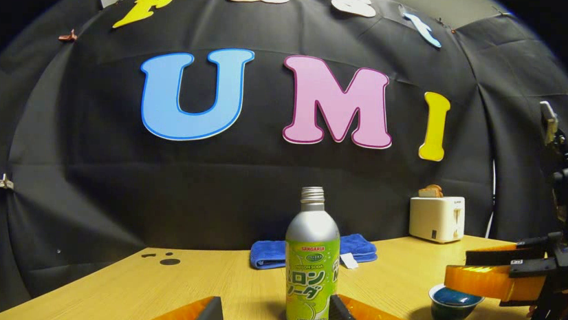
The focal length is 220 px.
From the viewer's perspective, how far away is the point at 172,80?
0.533 meters

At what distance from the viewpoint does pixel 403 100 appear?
67.9cm

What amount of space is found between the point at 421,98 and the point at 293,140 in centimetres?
56.3

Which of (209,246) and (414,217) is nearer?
(209,246)

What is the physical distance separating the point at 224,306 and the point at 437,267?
18.66 inches

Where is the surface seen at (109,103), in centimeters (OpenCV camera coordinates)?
(-51.2, -22.7, 49.2)

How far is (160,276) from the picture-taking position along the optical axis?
0.357 meters

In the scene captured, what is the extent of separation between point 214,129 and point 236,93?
12.4cm

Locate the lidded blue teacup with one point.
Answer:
[453,302]

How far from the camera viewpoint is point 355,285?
13.28 inches

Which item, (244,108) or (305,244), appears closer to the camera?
(305,244)

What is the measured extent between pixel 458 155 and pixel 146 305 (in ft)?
3.784

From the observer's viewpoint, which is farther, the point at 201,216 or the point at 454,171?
the point at 454,171

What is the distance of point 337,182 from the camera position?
0.628 meters

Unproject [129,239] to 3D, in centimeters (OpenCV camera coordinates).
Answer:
(-47.5, 25.0, 50.8)

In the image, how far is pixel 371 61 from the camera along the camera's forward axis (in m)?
0.665

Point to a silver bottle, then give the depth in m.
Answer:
(311, 270), 0.203 m

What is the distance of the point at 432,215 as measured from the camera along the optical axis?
606 mm

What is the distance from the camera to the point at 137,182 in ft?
1.676
